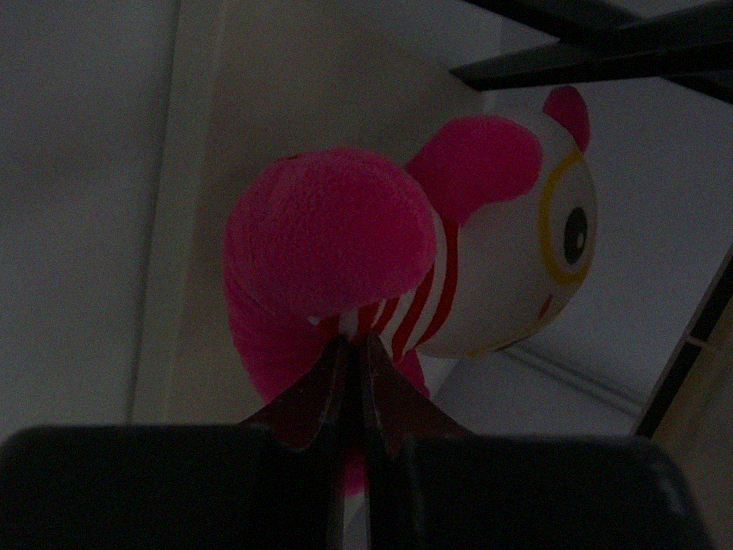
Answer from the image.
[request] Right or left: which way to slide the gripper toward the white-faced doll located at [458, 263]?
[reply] Right.
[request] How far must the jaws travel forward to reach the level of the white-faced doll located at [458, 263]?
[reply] Around 27 millimetres.
